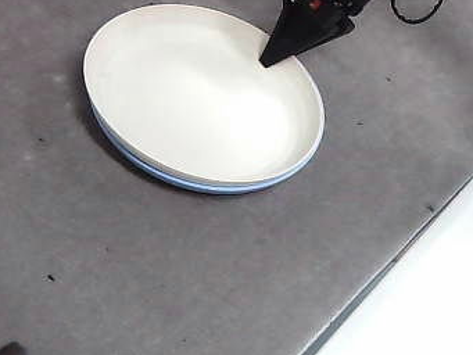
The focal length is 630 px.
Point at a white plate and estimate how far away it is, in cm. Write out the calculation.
Pixel: (179, 88)
Endpoints: (91, 40), (313, 151)
Apparent size = √((313 - 91)² + (151 - 40)²) = 248 px
Real size ≈ 20.4 cm
Depth = focal length · real size / apparent size = 630 · 20.4 / 248 = 51.8 cm
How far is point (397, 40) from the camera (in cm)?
69.0
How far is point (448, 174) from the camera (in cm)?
58.6
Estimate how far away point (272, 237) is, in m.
0.493
